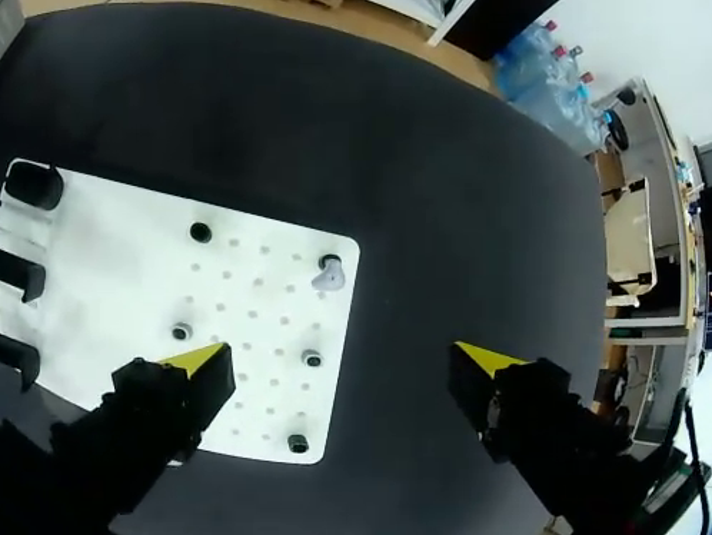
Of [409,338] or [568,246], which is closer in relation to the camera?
[409,338]

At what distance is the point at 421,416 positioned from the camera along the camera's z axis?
0.673 feet

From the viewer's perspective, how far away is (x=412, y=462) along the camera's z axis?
201mm

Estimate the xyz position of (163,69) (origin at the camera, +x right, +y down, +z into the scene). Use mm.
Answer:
(-148, -148, 159)

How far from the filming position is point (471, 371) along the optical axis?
0.296ft

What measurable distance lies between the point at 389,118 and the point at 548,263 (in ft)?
0.694

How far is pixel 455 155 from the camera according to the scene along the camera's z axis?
0.762 feet

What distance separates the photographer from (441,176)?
225 millimetres

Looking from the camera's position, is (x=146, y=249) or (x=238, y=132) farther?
(x=238, y=132)

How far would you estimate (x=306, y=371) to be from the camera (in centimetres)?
17.8

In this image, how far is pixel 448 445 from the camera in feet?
0.696

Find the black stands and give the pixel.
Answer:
(17, 273)

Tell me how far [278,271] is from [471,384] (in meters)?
0.126

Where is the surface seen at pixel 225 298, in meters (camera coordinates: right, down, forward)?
(-0.076, 0.019, 0.165)

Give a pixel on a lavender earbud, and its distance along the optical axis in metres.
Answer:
(329, 273), 0.155 metres

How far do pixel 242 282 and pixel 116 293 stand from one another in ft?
0.276

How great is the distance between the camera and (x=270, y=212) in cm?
18.1

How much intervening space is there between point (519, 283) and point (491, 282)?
0.127 ft

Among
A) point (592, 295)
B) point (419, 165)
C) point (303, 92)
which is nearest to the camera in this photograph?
point (303, 92)
